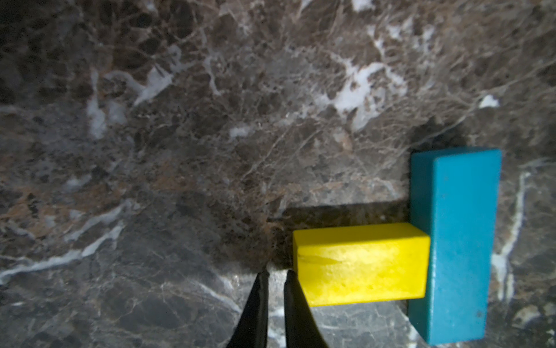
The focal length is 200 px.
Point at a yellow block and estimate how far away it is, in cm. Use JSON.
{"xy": [360, 264], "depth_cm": 8.7}
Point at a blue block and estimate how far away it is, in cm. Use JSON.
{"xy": [454, 175], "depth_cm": 8.2}
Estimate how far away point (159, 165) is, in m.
0.091
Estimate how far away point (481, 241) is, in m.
0.088
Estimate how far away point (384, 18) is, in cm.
8.4
